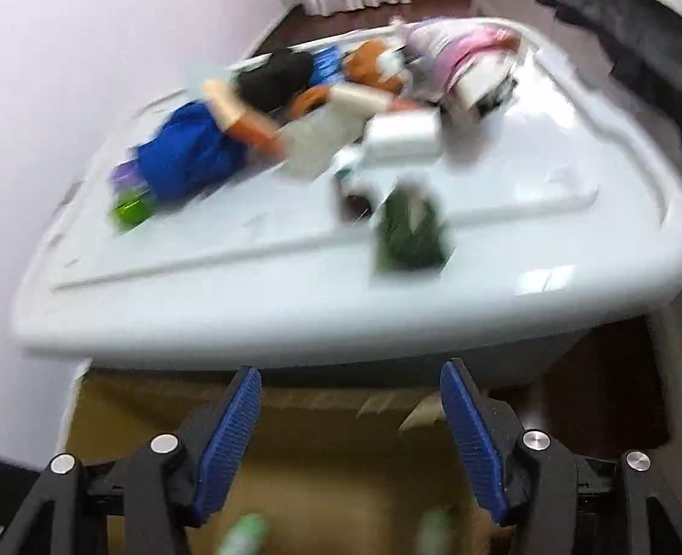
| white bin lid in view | YES |
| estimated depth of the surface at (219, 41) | 43 inches |
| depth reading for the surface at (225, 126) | 10 inches |
